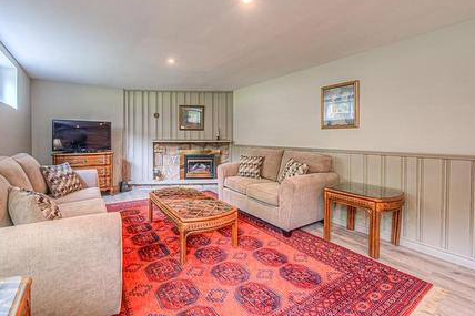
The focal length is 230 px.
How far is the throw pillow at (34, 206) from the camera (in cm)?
138.4
